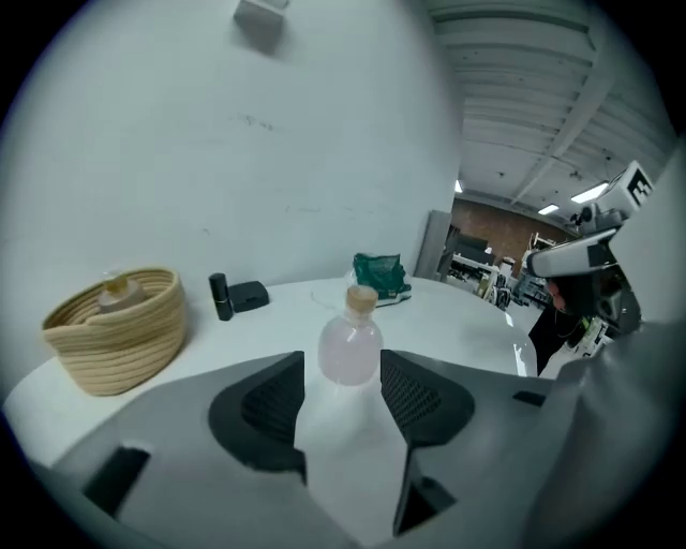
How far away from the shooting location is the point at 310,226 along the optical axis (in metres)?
0.366

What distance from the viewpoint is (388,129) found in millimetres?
422

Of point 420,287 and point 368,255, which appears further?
point 420,287

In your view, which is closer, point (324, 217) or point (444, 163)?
point (324, 217)

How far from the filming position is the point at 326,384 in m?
0.161

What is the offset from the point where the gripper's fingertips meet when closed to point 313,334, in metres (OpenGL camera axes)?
(-0.052, -0.037, -0.123)

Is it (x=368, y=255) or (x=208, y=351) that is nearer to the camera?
(x=208, y=351)

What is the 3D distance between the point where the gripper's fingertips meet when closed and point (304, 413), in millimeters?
95

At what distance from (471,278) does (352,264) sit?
3.097m

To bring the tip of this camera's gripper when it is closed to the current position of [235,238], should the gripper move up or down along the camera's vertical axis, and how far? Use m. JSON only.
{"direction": "up", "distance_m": 0.116}

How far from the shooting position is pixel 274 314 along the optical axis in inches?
10.15

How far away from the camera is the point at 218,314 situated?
212 millimetres

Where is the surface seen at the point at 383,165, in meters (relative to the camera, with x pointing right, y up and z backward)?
(0.135, 0.361, -0.472)

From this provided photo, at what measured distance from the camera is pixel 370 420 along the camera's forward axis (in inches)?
4.98

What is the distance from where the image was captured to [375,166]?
0.449 meters

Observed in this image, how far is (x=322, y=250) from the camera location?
418mm

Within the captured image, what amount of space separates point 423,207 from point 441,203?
42.1 centimetres

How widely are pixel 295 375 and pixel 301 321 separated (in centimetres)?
18.7

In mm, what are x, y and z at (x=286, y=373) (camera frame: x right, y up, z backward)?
(-27, -48, -69)

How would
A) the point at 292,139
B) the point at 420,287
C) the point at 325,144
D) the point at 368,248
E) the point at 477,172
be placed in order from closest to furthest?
the point at 292,139 < the point at 325,144 < the point at 420,287 < the point at 368,248 < the point at 477,172

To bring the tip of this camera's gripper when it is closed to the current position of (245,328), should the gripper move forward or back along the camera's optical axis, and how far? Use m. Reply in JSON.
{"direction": "forward", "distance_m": 0.107}

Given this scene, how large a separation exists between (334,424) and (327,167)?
447mm

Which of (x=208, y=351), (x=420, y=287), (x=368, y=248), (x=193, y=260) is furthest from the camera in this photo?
(x=368, y=248)

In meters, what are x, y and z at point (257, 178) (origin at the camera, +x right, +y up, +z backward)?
(-0.150, 0.169, -0.244)

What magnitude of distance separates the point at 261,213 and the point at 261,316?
18.6 cm

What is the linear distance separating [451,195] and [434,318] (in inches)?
61.34

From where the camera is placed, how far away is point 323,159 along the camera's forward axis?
1.048ft
